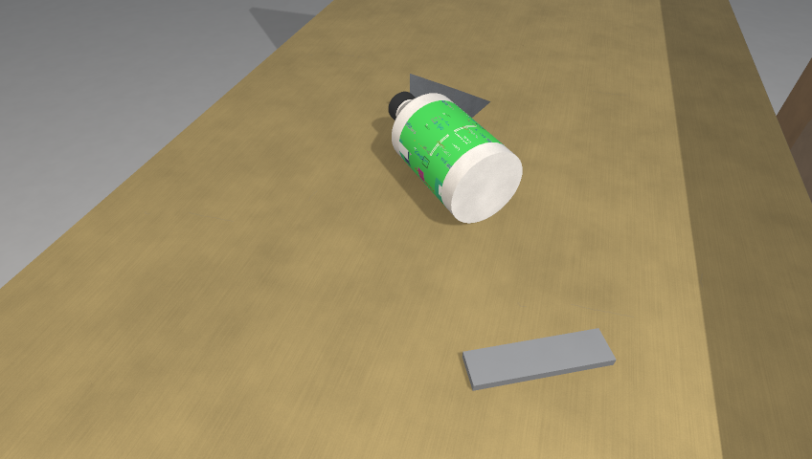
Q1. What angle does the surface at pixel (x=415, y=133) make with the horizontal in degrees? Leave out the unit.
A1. 53

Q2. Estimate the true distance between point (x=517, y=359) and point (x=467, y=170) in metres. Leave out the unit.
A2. 0.140

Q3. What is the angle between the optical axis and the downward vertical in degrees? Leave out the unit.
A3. 45

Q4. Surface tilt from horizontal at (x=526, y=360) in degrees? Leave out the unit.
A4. 0

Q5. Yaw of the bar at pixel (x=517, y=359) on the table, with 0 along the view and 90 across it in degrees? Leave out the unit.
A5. 79

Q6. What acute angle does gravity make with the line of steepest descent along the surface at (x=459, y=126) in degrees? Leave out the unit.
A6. 88

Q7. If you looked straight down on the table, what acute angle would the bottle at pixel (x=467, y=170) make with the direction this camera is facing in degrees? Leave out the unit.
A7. 28

